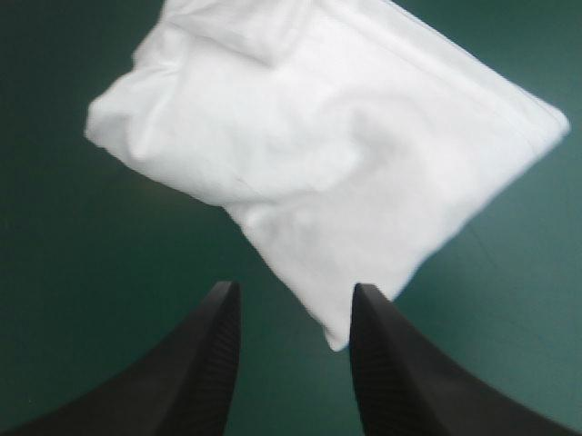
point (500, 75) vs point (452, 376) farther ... Point (500, 75)
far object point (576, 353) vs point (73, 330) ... Point (73, 330)
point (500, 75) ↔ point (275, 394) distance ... 226 millimetres
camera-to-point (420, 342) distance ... 88 millimetres
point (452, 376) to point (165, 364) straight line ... 49 millimetres
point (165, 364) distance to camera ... 79 millimetres
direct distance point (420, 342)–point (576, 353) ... 194 millimetres
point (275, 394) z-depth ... 269 millimetres
